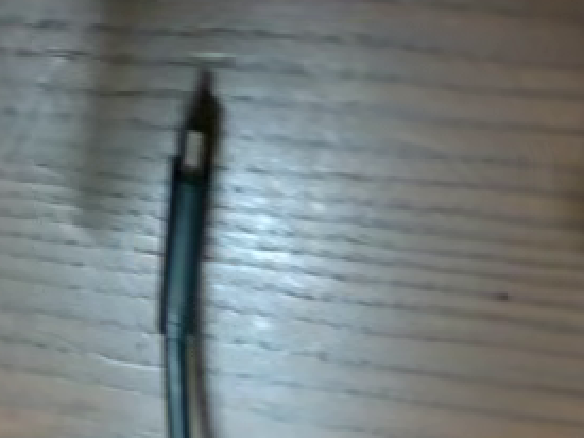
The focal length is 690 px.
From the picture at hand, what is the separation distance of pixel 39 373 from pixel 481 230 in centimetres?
9.1

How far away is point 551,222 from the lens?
11.1 centimetres

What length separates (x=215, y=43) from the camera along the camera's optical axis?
9.7cm

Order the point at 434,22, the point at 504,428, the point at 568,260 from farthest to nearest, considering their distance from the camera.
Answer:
the point at 504,428, the point at 568,260, the point at 434,22

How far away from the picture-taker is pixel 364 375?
0.13 meters

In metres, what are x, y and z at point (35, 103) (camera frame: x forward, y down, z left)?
(0.103, -0.018, 0.039)

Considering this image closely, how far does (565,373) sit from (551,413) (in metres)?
0.01

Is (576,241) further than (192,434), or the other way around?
(192,434)

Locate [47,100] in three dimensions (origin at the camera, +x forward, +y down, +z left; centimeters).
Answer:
(10.3, -1.8, 3.7)

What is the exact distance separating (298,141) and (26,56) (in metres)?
0.04

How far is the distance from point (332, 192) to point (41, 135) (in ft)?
0.15

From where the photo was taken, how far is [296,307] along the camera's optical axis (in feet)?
0.41

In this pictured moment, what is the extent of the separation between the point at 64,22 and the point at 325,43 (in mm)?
37

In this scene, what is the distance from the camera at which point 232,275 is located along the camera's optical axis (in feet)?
0.39

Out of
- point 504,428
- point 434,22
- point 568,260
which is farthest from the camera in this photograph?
point 504,428

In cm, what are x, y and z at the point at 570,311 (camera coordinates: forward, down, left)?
(12.1, 1.6, -4.7)

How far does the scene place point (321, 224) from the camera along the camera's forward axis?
4.45 inches

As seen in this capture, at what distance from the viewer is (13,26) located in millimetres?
97

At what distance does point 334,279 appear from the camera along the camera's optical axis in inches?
4.71

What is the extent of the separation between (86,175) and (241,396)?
5.6cm

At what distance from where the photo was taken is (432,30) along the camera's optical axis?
9.5 cm

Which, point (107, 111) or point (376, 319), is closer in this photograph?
point (107, 111)

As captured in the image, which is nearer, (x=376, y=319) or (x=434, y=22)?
(x=434, y=22)
